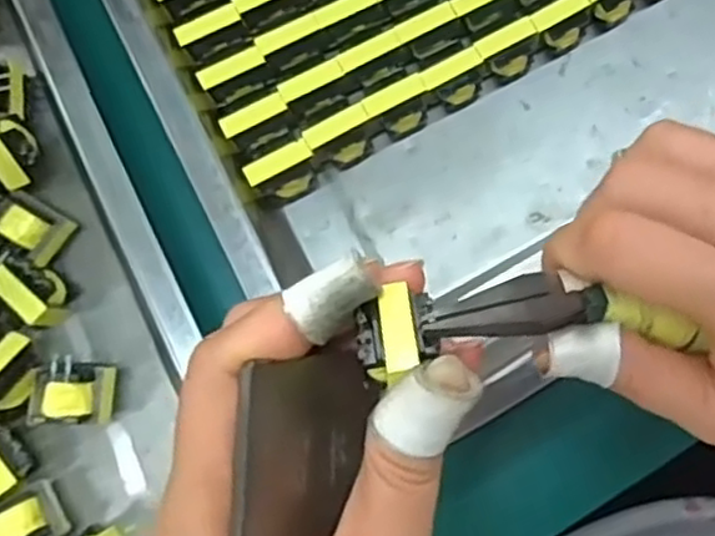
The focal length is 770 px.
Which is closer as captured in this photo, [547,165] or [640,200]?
[640,200]

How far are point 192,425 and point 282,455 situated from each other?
0.02 metres

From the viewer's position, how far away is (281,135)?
0.965 ft

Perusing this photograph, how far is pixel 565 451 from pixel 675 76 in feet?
0.51

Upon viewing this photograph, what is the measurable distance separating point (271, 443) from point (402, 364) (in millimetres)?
35

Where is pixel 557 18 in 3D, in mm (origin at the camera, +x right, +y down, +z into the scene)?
(76, -96, 277)

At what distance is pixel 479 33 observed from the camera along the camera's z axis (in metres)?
0.28

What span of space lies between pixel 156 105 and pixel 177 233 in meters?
0.05

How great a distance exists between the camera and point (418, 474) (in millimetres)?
195

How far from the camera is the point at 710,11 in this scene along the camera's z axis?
0.29 meters

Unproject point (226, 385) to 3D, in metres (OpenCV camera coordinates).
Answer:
(-0.028, 0.025, 0.192)

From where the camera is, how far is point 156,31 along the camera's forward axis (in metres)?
0.31

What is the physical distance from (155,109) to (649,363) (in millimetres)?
203

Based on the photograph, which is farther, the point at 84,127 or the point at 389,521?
the point at 84,127

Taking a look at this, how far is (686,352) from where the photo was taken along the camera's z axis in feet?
0.68

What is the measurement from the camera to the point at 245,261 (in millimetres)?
291

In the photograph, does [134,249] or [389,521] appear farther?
[134,249]

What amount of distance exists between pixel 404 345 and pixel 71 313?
170 mm

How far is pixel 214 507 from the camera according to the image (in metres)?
0.19

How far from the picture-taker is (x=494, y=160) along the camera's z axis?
298mm

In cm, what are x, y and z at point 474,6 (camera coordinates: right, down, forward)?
(4.5, -10.1, 28.4)
